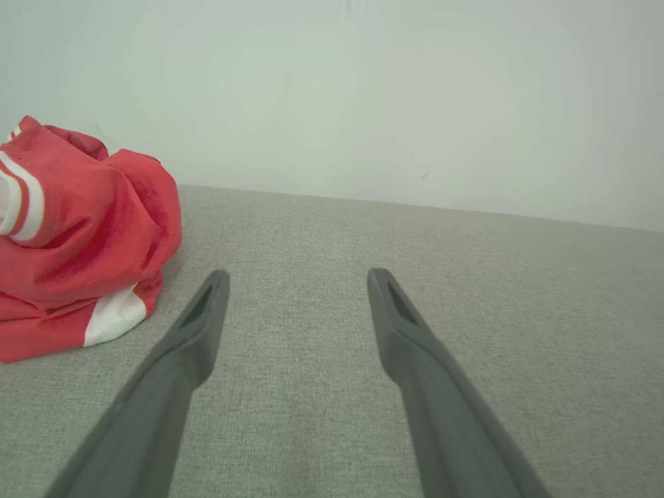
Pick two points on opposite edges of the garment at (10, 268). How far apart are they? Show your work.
Physical span ≈ 13.9 cm
Endpoints: (10, 361), (11, 133)
Apparent span = √((11 − 10)² + (361 − 133)²) = 228 px
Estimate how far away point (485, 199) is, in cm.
64.7
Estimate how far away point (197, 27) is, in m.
0.505
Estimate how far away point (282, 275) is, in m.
0.284
